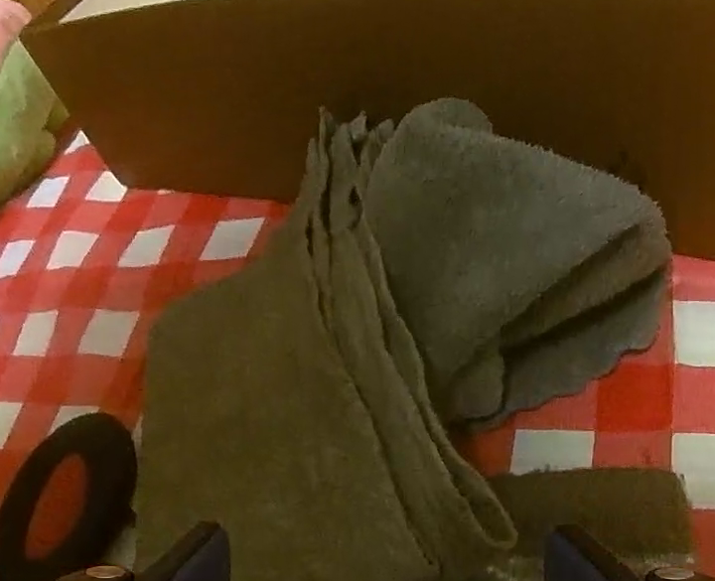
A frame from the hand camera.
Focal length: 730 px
(1) From where the camera sits, does point 106,454 lie nearer than point 319,525?
Solution: No
(2) What's the range from the camera to point 565,338? (in centimetres) Round it. Number only.
Solution: 25
(3) How distant is point 565,338 from point 698,73? (in centimetres) Round it. Number only.
Solution: 10
(4) Which of the two, point 187,155 or point 698,73, is further from the camera?
Solution: point 187,155
(5) Are the camera and point 505,14 separated by more than 10 cm?
Solution: Yes
(6) Camera-to-point 19,440 range? (in centimetres) Round it. Number only.
Solution: 33
